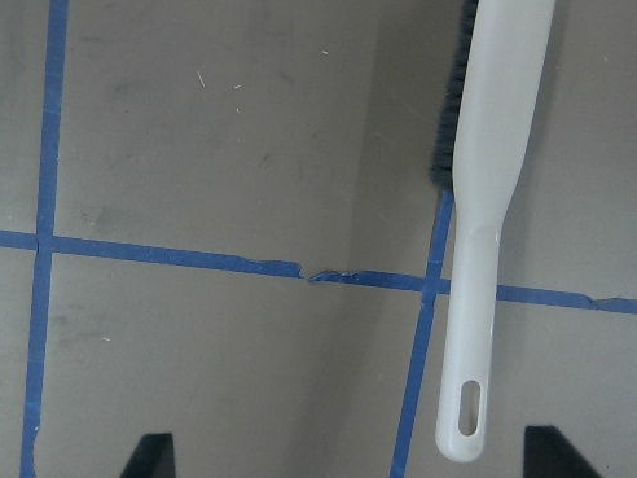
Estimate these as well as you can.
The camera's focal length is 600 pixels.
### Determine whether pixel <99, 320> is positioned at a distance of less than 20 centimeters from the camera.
No.

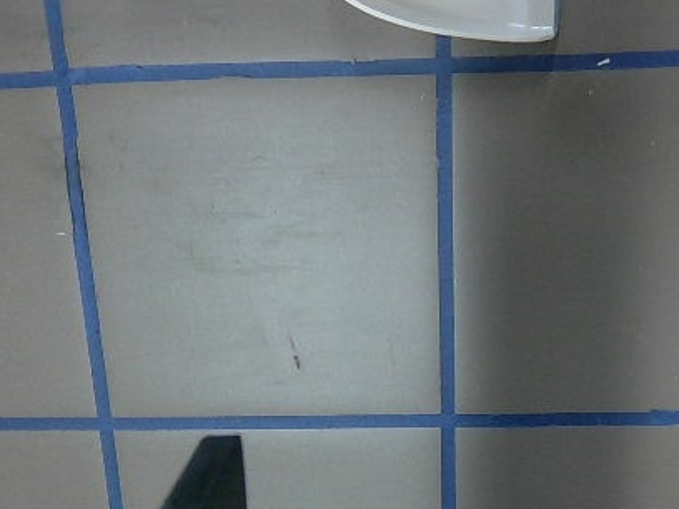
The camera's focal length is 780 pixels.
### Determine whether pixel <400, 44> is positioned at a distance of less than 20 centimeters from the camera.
No.

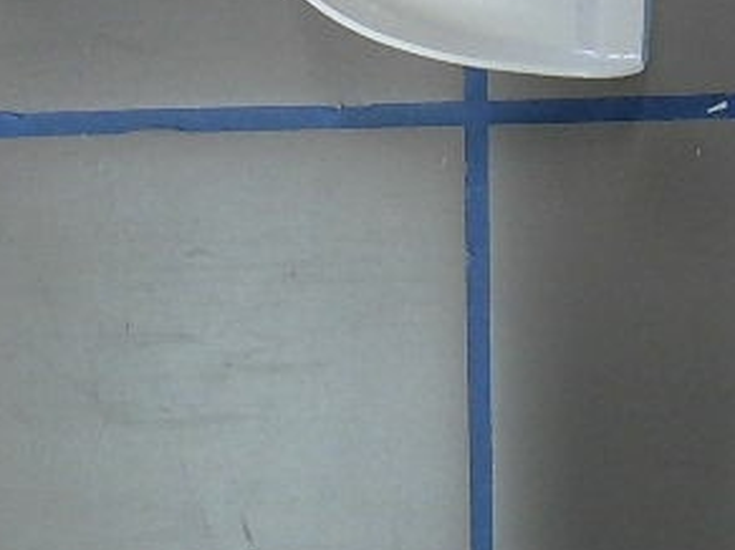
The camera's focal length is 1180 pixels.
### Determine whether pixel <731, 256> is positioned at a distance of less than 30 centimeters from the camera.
No.

